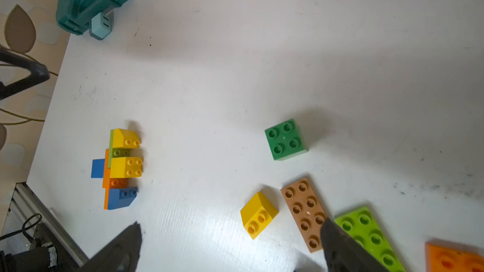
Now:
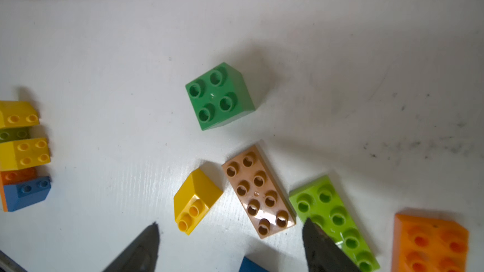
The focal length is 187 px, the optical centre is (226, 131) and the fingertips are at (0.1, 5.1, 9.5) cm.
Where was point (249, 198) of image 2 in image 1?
[302, 216]
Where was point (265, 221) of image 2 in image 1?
[315, 237]
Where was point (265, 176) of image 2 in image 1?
[316, 200]
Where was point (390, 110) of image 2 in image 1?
[412, 160]
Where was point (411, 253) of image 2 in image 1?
out of view
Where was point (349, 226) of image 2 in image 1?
[386, 247]
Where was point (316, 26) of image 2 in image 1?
[354, 99]
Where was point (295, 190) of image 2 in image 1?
[339, 214]
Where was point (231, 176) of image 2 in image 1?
[289, 198]
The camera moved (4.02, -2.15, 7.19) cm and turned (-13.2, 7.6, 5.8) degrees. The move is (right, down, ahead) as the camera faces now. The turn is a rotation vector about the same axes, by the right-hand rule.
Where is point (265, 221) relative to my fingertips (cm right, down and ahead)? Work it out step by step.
Match in image 1: (315, 237)
Lens distortion: small
Corrected for the turn = (315, 237) rotated by (13.2, -7.6, -5.8) degrees = (287, 175)
Shift in y = 175 - 221 = -46 px
Pixels from centre = 175 - 131 = 44 px
Depth = (focal length × move down - pixels from centre × move ahead) / shift = (187 × (-2.15) - 44 × 7.19) / (-46) = (-402.05 - 316.36) / (-46) = -718.41 / (-46) = 15.6 cm
Right of the camera ≈ 3.2 cm
Down from the camera ≈ 7.1 cm
Offset = (right, down, depth) - fingertips = (3.2, 7.1, 15.6) - (0.1, 5.1, 9.5) = (3.1, 2.0, 6.1) cm
Between the fingers? no
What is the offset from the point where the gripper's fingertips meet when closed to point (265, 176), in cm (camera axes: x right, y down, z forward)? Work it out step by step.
Match in image 1: (316, 200)
Lens distortion: small, but non-square pixels can throw off triangulation
Depth by eye ≈ 14.4 cm
Right of the camera ≈ 3.0 cm
Down from the camera ≈ 3.3 cm
Offset = (right, down, depth) - fingertips = (3.0, 3.3, 14.4) - (0.1, 5.1, 9.5) = (2.9, -1.8, 4.9) cm
Between the fingers? no
